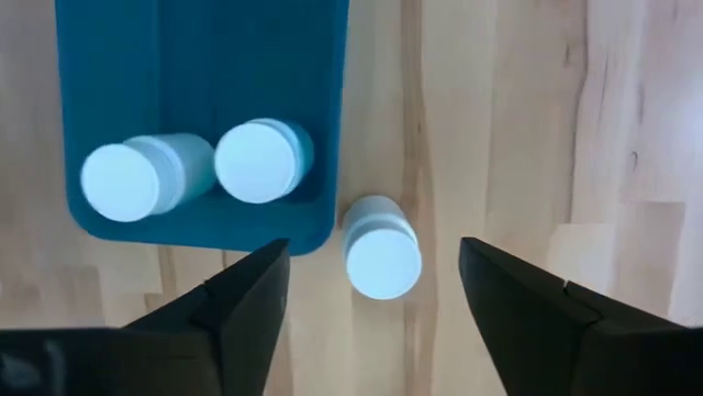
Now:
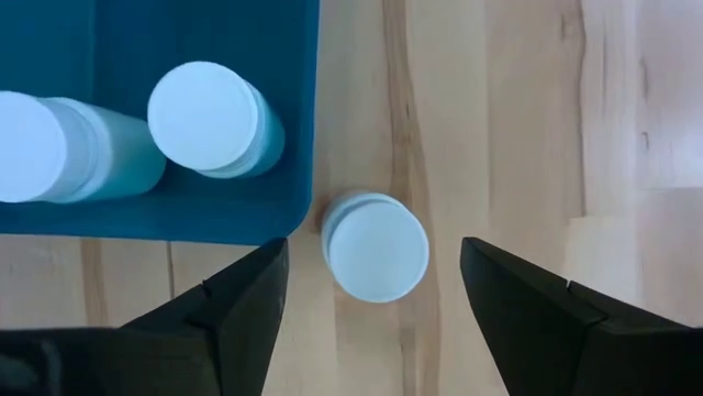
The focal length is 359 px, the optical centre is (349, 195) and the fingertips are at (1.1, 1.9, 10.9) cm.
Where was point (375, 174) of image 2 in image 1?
[389, 182]
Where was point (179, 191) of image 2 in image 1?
[231, 205]
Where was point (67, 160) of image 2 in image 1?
[159, 191]
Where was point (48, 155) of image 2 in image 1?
[144, 189]
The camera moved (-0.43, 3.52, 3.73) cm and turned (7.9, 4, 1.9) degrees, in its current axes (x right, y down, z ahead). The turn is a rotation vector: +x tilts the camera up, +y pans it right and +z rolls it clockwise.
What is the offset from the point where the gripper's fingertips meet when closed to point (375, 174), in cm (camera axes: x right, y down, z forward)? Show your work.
In image 1: (389, 182)
Lens distortion: small
Without the rotation = (389, 182) rotated by (-7.9, -4, -1.9) degrees = (364, 231)
Disparity in y = 231 - 174 = 57 px
Pixels from centre = 231 - 195 = 36 px
Depth = (focal length * move down - pixels from centre * move ahead) / disparity = (359 * 3.52 - 36 * 3.73) / 57 = (1263.68 - 134.28) / 57 = 1129.4 / 57 = 19.8 cm
Right of the camera = (x - centre x) * depth / focal length = (375 - 349) * 19.8 / 359 = 1.4 cm
Down from the camera = (y - centre y) * depth / focal length = (174 - 195) * 19.8 / 359 = -1.2 cm
Offset = (right, down, depth) - fingertips = (1.4, -1.2, 19.8) - (1.1, 1.9, 10.9) = (0.3, -3.1, 8.9) cm
Would closing now pinch that exact spot? no
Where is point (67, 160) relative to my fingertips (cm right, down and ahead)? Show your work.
In image 1: (159, 191)
Lens distortion: small
Without the rotation = (159, 191) rotated by (-7.9, -4, -1.9) degrees = (124, 249)
Disparity in y = 249 - 160 = 89 px
Pixels from centre = 249 - 195 = 54 px
Depth = (focal length * move down - pixels from centre * move ahead) / disparity = (359 * 3.52 - 54 * 3.73) / 89 = (1263.68 - 201.42) / 89 = 1062.26 / 89 = 11.9 cm
Right of the camera: about -9.5 cm
Down from the camera: about -1.2 cm
Offset = (right, down, depth) - fingertips = (-9.5, -1.2, 11.9) - (1.1, 1.9, 10.9) = (-10.6, -3.1, 1.0) cm
Would closing now pinch that exact spot? no
